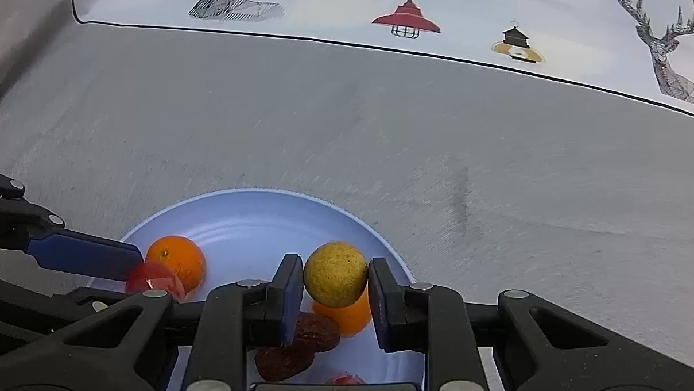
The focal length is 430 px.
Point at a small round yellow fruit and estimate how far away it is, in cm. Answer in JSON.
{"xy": [334, 269], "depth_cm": 13.3}
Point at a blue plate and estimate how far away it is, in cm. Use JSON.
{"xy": [245, 230], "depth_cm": 27.9}
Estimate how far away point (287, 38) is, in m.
0.475
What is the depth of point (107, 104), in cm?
38.5
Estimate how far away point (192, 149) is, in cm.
34.7
